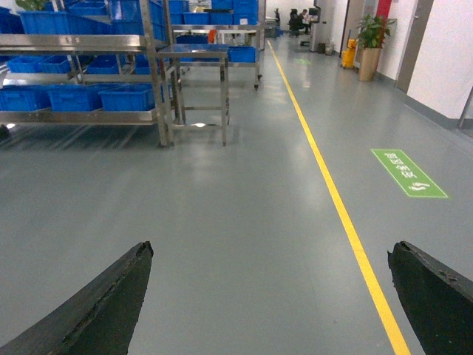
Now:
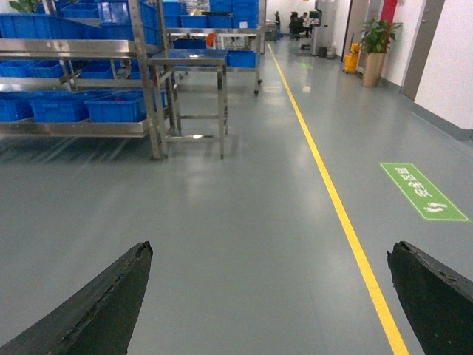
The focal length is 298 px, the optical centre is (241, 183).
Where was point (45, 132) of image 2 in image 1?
[61, 121]
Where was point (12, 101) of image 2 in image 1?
[31, 92]
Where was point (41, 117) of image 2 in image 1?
[58, 106]
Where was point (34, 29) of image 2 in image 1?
[54, 25]
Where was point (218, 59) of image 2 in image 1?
[221, 53]
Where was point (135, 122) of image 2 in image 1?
[145, 111]
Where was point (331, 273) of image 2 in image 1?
[322, 239]
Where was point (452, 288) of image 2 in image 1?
on the gripper
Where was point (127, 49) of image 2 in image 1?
[138, 44]
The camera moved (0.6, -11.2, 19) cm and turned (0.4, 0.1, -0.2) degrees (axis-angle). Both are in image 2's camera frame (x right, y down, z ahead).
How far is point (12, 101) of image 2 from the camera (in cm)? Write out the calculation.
Same point in image 1: (31, 92)
Lens distortion: small
With the camera's turn undone = (31, 92) rotated by (-0.4, -0.1, 0.2) degrees = (31, 93)
Shift in x = 31 - 12 = 19 px
Pixels from centre = 31 - 241 = -210 px
Depth = (focal length × move right - pixels from centre × move ahead) / shift = (298 × 0.6 - (-210) × 19) / 19 = (178.8 - (-3990)) / 19 = 4168.8 / 19 = 219.4 cm
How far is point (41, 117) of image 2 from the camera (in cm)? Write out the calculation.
Same point in image 1: (58, 106)
Lens distortion: small
With the camera's turn undone = (58, 106) rotated by (-0.4, -0.1, 0.2) degrees = (58, 107)
Shift in x = 58 - 41 = 17 px
Pixels from centre = 58 - 241 = -183 px
Depth = (focal length × move right - pixels from centre × move ahead) / shift = (298 × 0.6 - (-183) × 19) / 17 = (178.8 - (-3477)) / 17 = 3655.8 / 17 = 215.0 cm
